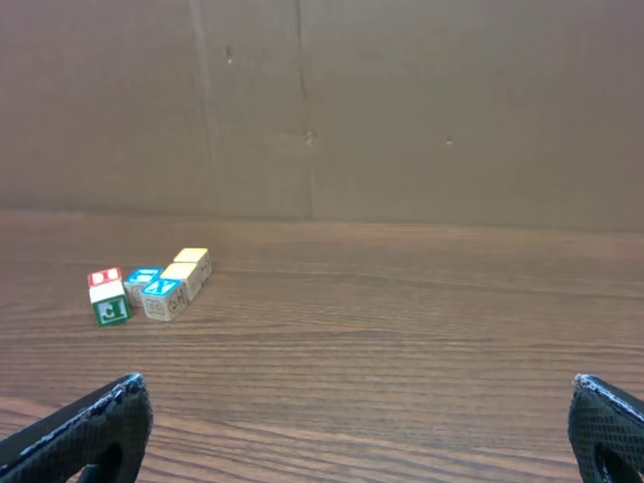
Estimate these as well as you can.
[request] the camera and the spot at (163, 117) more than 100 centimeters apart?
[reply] no
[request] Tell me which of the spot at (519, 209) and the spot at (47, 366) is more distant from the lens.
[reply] the spot at (519, 209)
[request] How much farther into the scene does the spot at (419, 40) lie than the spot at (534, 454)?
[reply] 24.0 centimeters
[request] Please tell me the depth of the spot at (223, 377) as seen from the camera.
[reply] 37.0 centimeters
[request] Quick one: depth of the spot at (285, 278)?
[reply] 50.9 centimeters
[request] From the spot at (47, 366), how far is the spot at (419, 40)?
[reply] 51.7 centimeters
